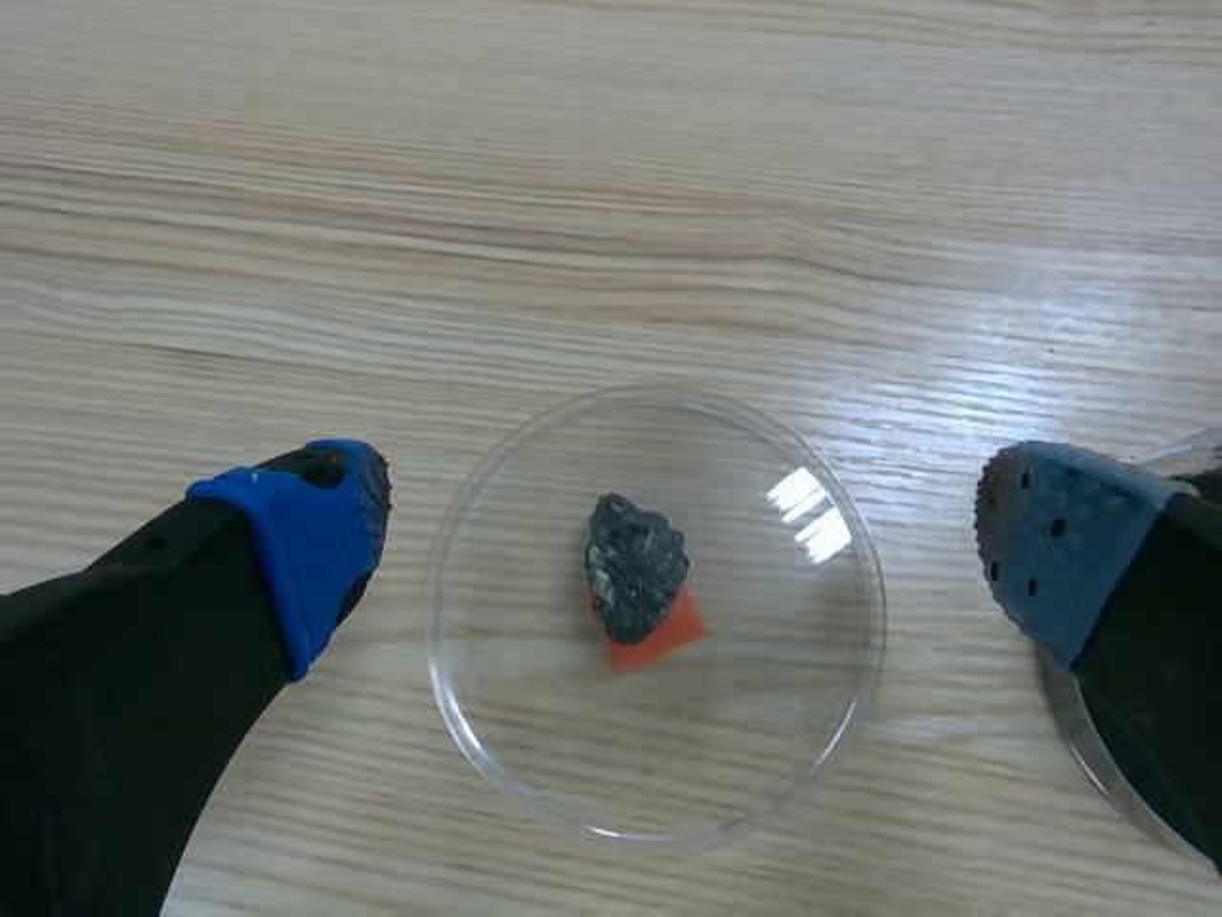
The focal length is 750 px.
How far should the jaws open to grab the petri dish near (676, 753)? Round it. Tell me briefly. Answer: Close to 10 cm.
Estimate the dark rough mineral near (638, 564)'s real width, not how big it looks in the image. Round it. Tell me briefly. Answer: About 2 cm across.
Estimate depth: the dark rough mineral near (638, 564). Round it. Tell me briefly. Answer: About 15 cm.
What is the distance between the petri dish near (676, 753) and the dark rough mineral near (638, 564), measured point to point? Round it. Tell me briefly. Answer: I get 4 cm.
